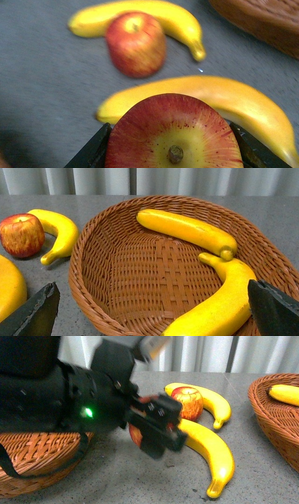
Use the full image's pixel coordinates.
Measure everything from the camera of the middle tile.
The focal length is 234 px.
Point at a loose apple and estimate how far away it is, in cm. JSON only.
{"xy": [21, 235], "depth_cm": 36.6}
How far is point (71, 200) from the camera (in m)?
0.618
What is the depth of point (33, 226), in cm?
37.9
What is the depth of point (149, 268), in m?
0.345
